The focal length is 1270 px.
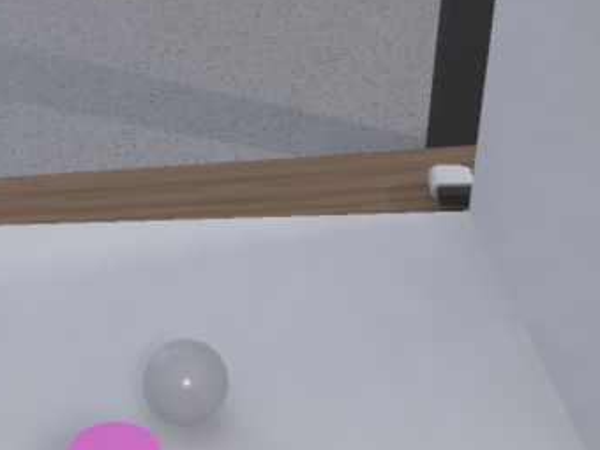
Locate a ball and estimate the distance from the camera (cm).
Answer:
(184, 383), 54.8 cm

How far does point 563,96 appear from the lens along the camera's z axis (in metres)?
0.583

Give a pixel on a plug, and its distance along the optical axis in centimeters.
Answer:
(450,184), 77.1 centimeters

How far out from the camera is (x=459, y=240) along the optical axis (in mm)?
718

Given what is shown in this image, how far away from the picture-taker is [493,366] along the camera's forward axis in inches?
24.54

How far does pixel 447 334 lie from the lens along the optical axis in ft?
2.110

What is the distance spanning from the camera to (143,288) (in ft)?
2.176

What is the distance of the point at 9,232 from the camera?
2.308 ft
